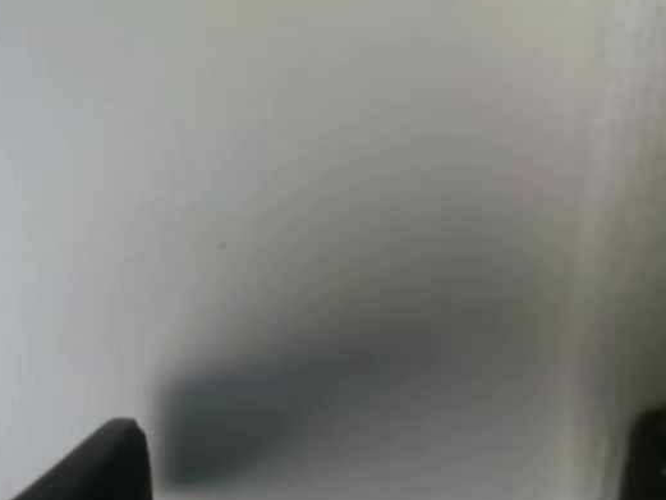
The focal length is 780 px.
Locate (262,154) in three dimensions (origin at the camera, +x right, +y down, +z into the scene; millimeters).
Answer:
(-10, -14, 115)

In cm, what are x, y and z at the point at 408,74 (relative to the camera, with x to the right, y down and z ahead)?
(1.1, -2.5, 11.1)

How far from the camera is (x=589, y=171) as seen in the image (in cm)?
10.8

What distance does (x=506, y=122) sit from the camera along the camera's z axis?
111mm

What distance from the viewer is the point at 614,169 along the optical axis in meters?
0.107

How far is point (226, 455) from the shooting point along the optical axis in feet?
0.407

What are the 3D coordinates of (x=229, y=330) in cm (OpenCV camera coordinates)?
(-1.6, 1.2, 11.9)

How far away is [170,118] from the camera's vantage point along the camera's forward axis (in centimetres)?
11.5

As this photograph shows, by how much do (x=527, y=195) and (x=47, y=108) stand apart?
7.1 centimetres

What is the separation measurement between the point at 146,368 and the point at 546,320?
6.2 cm

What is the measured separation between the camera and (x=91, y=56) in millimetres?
114

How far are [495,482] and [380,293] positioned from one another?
0.035m

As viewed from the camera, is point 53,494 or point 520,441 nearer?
point 53,494

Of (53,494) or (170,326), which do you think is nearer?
(53,494)

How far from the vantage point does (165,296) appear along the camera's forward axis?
0.119 meters

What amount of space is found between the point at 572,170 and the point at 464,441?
4.4 centimetres

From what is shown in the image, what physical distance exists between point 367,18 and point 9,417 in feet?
0.278

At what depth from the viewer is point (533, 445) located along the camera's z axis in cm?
12.0

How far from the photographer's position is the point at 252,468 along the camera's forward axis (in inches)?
4.90
